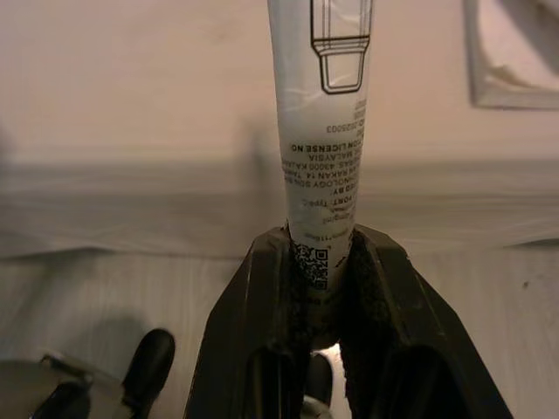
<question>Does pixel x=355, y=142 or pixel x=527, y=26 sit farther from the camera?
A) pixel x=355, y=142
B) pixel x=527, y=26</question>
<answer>B)</answer>
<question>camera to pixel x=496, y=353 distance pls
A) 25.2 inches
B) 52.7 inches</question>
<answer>A)</answer>
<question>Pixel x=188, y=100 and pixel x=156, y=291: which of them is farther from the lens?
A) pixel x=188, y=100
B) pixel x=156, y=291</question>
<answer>B)</answer>
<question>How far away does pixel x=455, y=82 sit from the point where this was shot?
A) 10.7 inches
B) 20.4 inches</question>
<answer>A)</answer>
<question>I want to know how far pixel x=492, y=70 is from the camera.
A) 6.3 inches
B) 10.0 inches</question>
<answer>B)</answer>
